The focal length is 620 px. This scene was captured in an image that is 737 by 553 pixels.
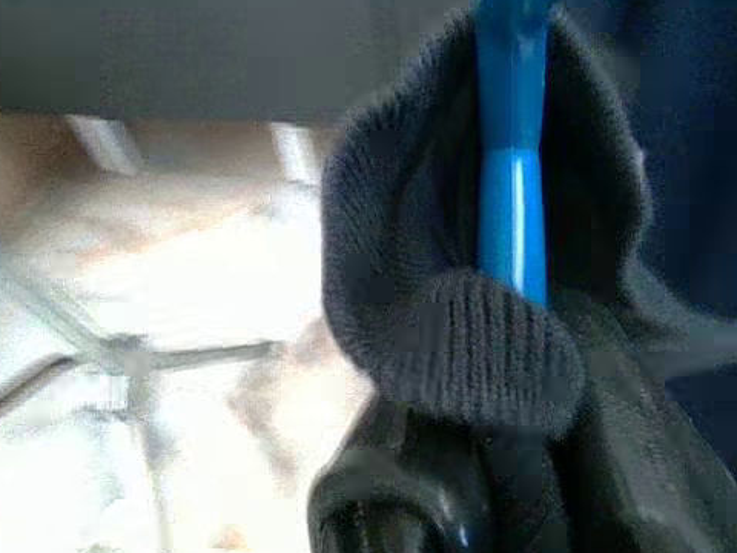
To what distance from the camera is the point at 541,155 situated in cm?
9.1

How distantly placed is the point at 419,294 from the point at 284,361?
0.889m

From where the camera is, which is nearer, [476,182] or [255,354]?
[476,182]

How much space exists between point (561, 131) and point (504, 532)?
5.6 cm

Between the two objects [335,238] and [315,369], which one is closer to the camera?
[335,238]

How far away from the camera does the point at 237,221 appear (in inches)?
44.47

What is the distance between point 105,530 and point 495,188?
0.891 metres

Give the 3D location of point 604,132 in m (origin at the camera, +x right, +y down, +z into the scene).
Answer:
(0.033, -0.020, 0.084)

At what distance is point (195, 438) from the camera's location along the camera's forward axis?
34.75 inches

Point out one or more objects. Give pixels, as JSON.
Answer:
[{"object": "blue hanger", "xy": [515, 140]}]

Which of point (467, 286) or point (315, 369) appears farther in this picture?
point (315, 369)

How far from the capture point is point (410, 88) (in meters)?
0.075

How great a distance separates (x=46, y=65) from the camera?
947 millimetres

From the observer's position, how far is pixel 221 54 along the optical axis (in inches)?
34.18

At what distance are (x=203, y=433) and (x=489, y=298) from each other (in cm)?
88.7

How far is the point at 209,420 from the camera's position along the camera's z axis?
0.898 metres

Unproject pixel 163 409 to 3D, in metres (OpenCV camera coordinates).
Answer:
(-0.299, 0.194, 0.919)

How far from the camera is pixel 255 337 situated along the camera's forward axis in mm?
972
